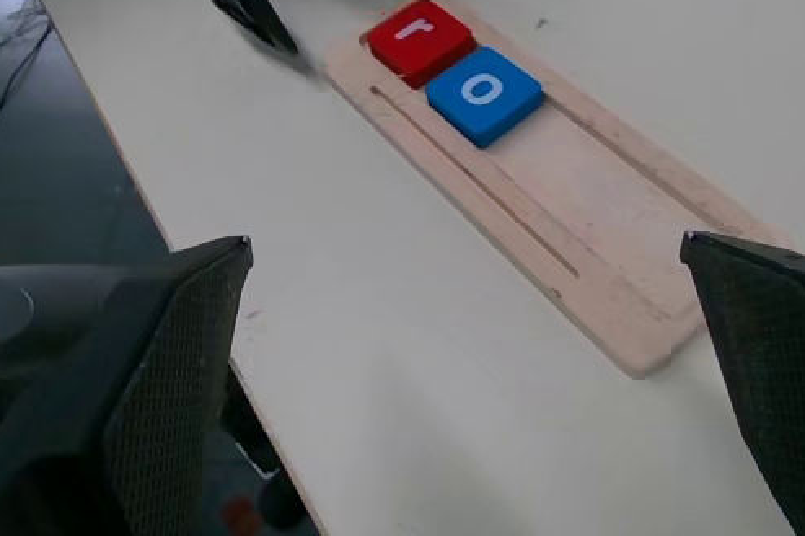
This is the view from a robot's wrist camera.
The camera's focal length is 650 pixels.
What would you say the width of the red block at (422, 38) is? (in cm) It's about 3.3 centimetres across.
